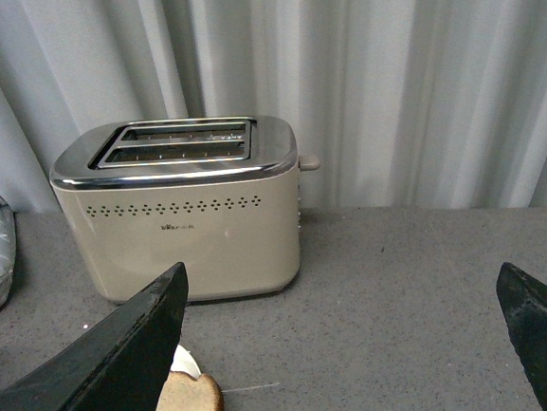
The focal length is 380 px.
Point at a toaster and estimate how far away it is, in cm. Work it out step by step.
Position in the image: (194, 192)
Edge pixels: (65, 215), (298, 205)
Span in the image = sqrt((298 - 65)**2 + (215 - 205)**2) = 233 px
True span ~ 23.3 cm
Distance from the camera = focal length * true span / span in the image = 380 * 23.3 / 233 = 38.0 cm
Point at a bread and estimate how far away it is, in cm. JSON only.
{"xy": [184, 392], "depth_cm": 32.8}
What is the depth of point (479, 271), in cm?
49.5
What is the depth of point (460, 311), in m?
0.437
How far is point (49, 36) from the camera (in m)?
0.483
